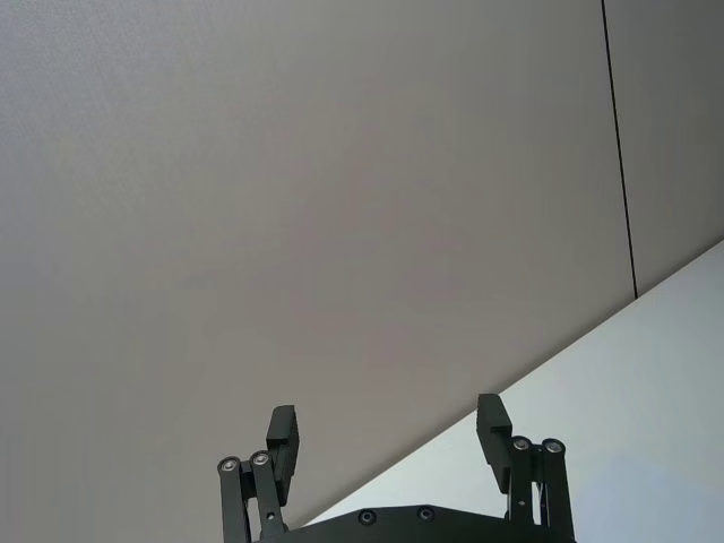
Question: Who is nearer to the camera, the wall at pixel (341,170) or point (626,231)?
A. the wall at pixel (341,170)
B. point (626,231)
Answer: A

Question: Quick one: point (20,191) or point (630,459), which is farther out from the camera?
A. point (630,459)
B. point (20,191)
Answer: A

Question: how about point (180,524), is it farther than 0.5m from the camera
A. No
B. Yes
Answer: A

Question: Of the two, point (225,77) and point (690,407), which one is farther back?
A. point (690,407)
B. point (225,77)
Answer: A

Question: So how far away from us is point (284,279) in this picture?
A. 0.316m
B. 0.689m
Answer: A

